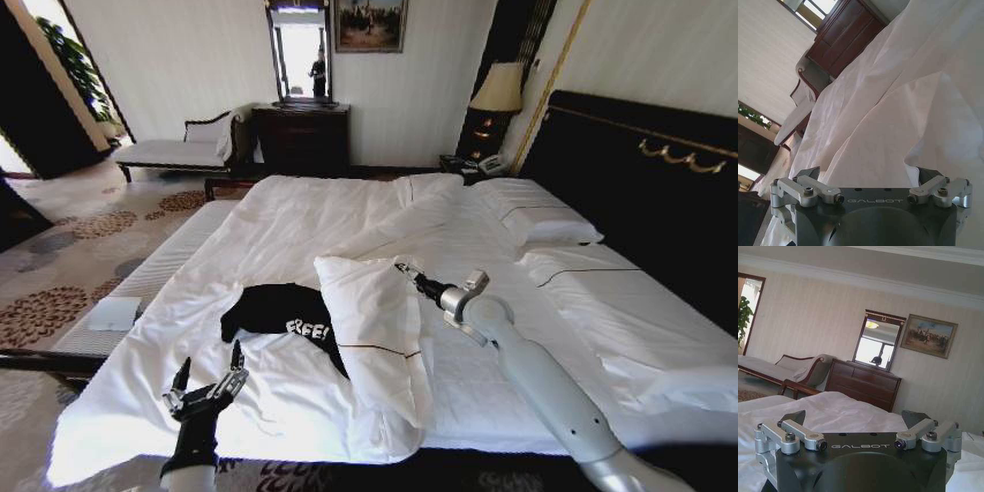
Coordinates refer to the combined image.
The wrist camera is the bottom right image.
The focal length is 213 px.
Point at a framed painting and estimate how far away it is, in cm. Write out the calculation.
Location: (928, 336)
Edge pixels: (905, 329), (952, 341)
Apparent size = √((952 − 905)² + (341 − 329)²) = 49 px
Actual size ≈ 78.3 cm
Distance = focal length × actual size ÷ apparent size = 213 × 78.3 ÷ 49 = 340.4 cm
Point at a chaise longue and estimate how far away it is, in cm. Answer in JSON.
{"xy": [766, 368], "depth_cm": 366.3}
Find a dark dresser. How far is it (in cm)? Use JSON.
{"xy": [863, 386], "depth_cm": 335.2}
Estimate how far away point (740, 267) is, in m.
4.566
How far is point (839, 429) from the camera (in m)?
1.056
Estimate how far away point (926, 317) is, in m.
3.554
